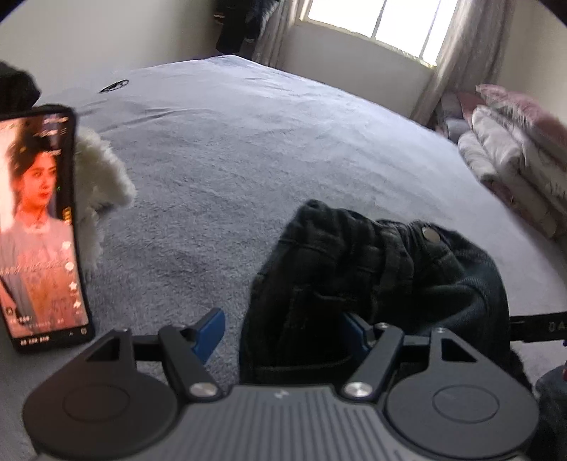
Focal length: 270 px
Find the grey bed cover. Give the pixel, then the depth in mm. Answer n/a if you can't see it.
(230, 160), 339 mm

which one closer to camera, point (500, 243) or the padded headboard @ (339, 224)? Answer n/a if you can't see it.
n/a

